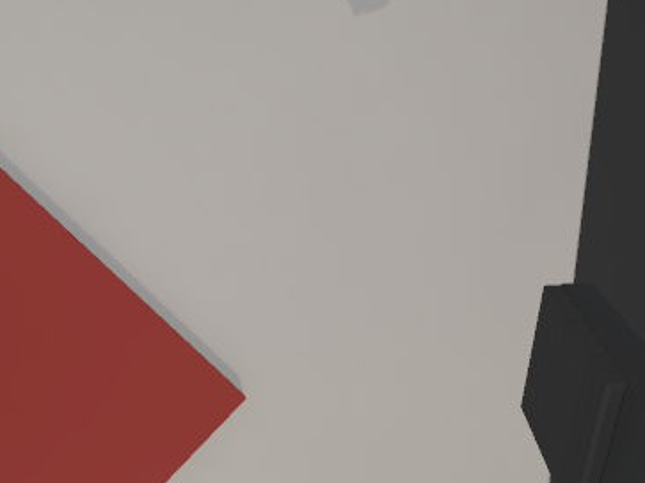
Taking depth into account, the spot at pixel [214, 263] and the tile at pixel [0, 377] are 0.042 m apart.
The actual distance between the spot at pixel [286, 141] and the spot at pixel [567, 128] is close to 0.064 m.
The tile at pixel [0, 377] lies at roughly 0.118 m from the camera.
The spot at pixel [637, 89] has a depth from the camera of 1.110 m.
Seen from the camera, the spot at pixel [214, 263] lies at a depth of 0.130 m.
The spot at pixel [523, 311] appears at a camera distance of 0.153 m.
